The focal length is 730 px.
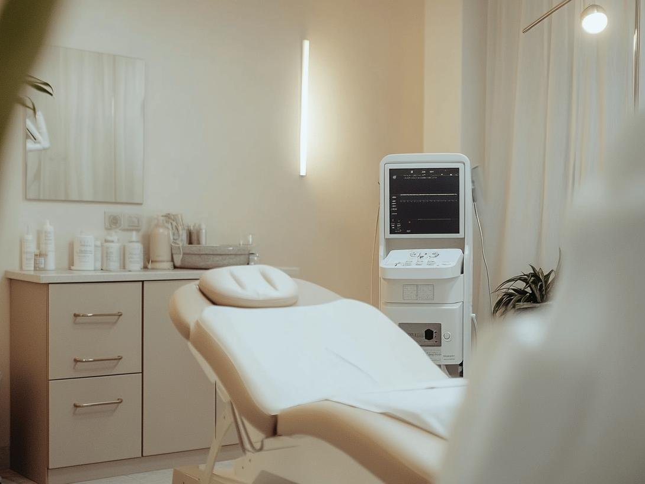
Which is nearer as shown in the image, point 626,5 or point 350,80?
point 626,5

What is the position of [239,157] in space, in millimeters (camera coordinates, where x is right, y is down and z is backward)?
(-481, -488, -4209)

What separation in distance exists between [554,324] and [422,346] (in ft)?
10.3

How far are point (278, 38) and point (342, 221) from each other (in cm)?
119

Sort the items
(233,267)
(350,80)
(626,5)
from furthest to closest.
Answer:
(350,80) > (626,5) > (233,267)

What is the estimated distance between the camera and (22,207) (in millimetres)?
3443

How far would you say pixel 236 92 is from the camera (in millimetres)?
4204

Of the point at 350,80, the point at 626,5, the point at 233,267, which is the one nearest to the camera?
the point at 233,267

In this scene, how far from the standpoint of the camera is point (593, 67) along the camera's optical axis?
13.6 ft

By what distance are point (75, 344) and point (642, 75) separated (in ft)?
10.3

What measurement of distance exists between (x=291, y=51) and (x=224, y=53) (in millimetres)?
468

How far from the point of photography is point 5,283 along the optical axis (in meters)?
3.46

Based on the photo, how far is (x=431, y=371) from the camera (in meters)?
2.33

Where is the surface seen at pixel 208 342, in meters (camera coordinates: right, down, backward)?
(-0.32, 0.28, -2.05)

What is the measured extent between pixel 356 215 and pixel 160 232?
1.49 metres

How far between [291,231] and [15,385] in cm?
179

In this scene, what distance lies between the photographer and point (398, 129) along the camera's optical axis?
495cm

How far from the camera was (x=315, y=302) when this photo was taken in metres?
2.62

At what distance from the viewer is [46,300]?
3.06 m

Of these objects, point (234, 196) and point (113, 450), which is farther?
point (234, 196)

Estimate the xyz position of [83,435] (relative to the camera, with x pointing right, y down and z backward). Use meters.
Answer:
(-1.04, 0.84, -3.13)

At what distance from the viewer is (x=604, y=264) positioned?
1.49ft

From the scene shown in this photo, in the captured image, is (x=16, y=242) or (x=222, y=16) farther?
(x=222, y=16)
